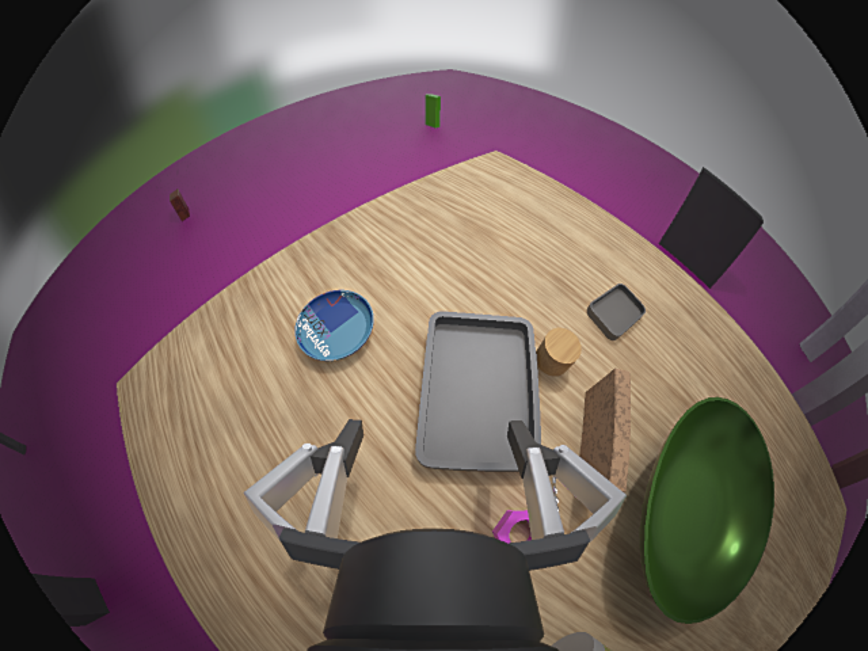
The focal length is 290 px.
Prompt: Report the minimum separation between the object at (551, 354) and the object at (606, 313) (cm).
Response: 5.0

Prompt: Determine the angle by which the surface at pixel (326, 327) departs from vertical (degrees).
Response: 90

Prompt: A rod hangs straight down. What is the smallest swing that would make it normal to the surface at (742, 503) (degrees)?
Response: 39

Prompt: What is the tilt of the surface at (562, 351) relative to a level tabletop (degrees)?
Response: 0

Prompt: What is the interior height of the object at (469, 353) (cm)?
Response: 1.2

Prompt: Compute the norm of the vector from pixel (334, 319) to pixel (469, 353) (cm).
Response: 12.3

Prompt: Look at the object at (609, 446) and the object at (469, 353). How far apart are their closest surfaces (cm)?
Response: 3.8

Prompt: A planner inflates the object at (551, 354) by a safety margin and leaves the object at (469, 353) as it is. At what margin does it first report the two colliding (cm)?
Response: 0.5

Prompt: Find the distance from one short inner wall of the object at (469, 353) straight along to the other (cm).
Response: 11.3

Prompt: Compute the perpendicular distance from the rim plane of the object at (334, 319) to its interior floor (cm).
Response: 0.9

